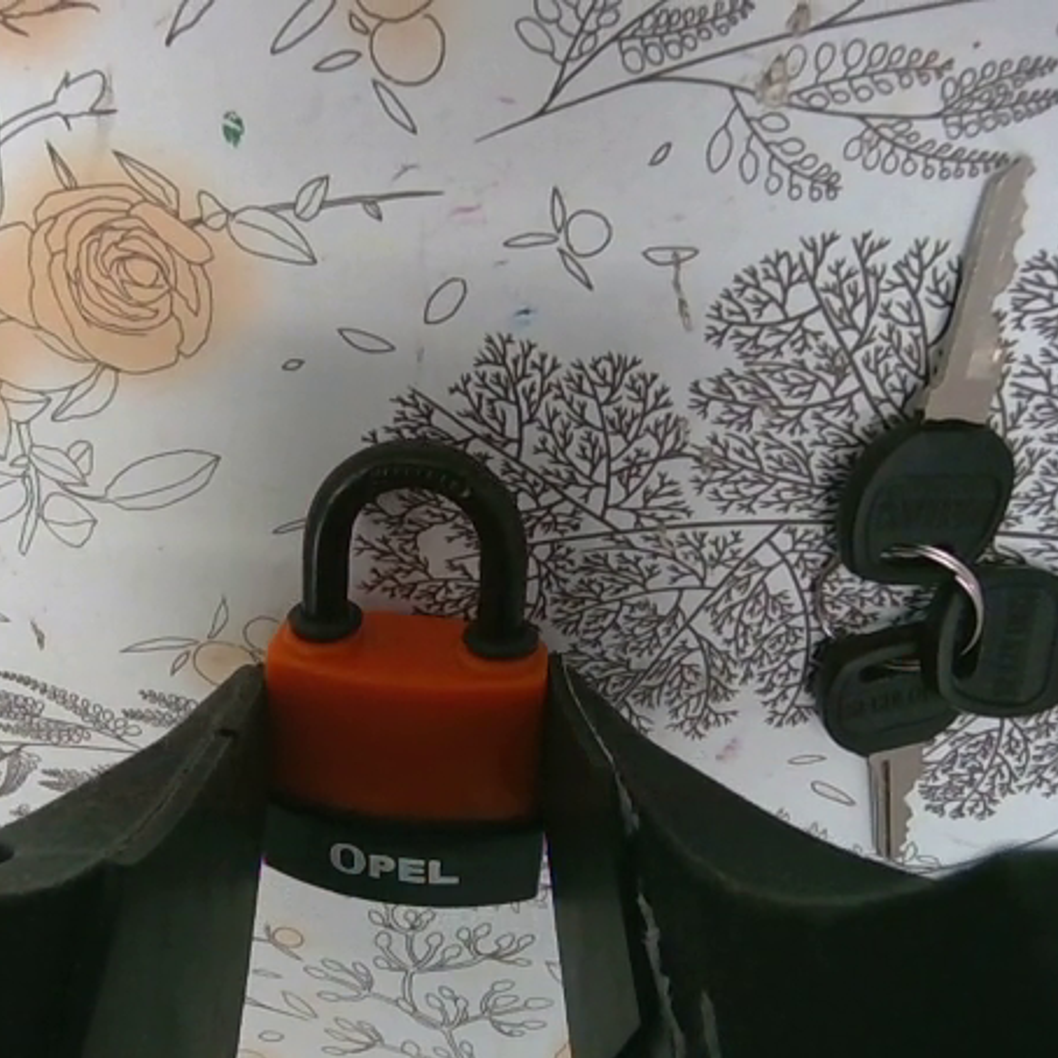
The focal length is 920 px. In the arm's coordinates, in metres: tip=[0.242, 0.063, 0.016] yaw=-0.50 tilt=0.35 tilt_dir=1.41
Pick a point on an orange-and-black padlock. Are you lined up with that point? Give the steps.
Orange-and-black padlock: pixel (404, 711)
Spot straight below the gripper: (409, 687)
Gap right in the picture ≈ 0.002 m
Gap up in the picture ≈ 0.009 m, after correcting for the viewing angle (in raw pixels, the point is below the landing spot)
Picture right, in the arm's axes = (cos(yaw), sin(yaw)) = (cos(-0.50), sin(-0.50)) = (0.878, -0.479)
Picture up, in the arm's axes = (-sin(yaw), cos(yaw)) = (0.479, 0.878)
Move = gap right × picture right + gap up × picture up = 0.002 × (0.878, -0.479) + 0.009 × (0.479, 0.878) = (0.006, 0.007) m
New position = tip + move = (0.242, 0.063) + (0.006, 0.007) = (0.248, 0.070) m
Distance to move = √(0.006² + 0.007²) = 0.009 m
Lined up (within 0.02 m)? 0.009 < 0.02, so yes
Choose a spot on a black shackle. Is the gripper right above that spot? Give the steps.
Black shackle: pixel (408, 464)
Spot straight below the gripper: (409, 687)
Gap right in the picture ≈ 0.001 m
Gap up in the picture ≈ 0.043 m
Picture right, in the arm's axes = (cos(yaw), sin(yaw)) = (cos(-0.50), sin(-0.50)) = (0.878, -0.479)
Picture up, in the arm's axes = (-sin(yaw), cos(yaw)) = (0.479, 0.878)
Move = gap right × picture right + gap up × picture up = 0.001 × (0.878, -0.479) + 0.043 × (0.479, 0.878) = (0.021, 0.037) m
New position = tip + move = (0.242, 0.063) + (0.021, 0.037) = (0.263, 0.100) m
Distance to move = √(0.021² + 0.037²) = 0.043 m
Lined up (within 0.02 m)? 0.043 ≥ 0.02, so no
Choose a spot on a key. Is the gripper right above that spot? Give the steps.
Key: pixel (1047, 642)
Spot straight below the gripper: (409, 687)
Gap right in the picture ≈ 0.092 m
Gap up in the picture ≈ 0.019 m
Picture right, in the arm's axes = (cos(yaw), sin(yaw)) = (cos(-0.50), sin(-0.50)) = (0.878, -0.479)
Picture up, in the arm's axes = (-sin(yaw), cos(yaw)) = (0.479, 0.878)
Move = gap right × picture right + gap up × picture up = 0.092 × (0.878, -0.479) + 0.019 × (0.479, 0.878) = (0.090, -0.027) m
New position = tip + move = (0.242, 0.063) + (0.090, -0.027) = (0.332, 0.036) m
Distance to move = √(0.090² + (-0.027)²) = 0.094 m
Lined up (within 0.02 m)? 0.094 ≥ 0.02, so no
